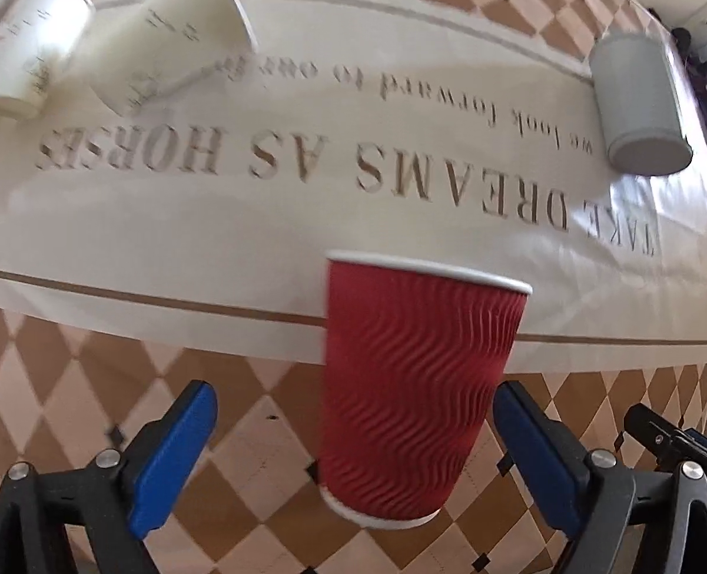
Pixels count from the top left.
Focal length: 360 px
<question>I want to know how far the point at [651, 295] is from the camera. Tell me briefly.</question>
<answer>Somewhere near 23.6 cm.</answer>
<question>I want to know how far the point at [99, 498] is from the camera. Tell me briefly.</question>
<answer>Somewhere near 5.3 cm.</answer>
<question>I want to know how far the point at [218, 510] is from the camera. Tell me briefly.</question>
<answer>Somewhere near 17.5 cm.</answer>
